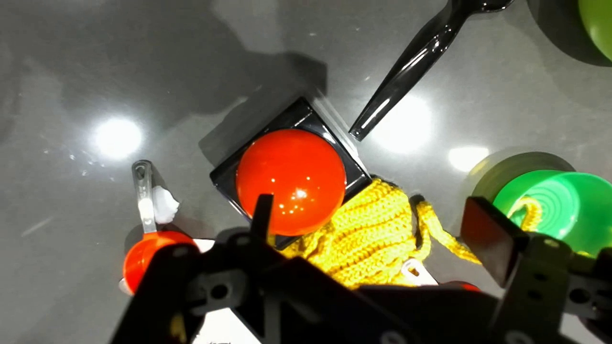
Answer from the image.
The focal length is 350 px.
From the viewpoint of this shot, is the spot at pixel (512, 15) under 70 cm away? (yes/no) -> Yes
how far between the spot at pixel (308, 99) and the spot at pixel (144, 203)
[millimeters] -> 202 mm
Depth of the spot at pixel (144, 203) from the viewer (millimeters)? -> 367 mm
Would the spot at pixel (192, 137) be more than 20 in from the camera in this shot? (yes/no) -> No
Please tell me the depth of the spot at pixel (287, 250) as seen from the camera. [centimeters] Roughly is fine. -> 34 cm
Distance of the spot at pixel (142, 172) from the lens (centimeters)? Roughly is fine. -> 37 cm
